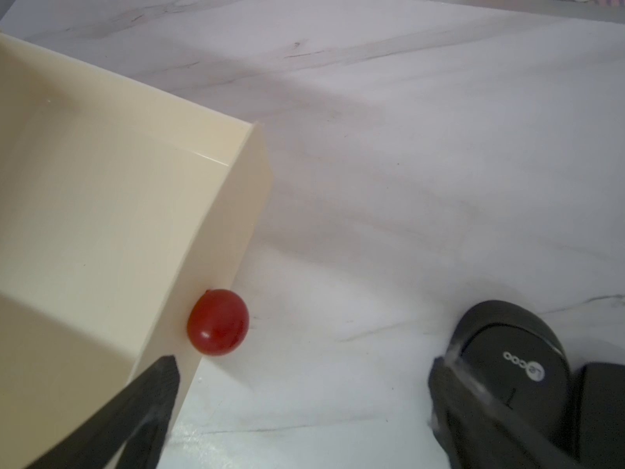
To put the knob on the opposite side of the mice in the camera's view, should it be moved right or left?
right
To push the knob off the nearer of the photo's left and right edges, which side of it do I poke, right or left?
right
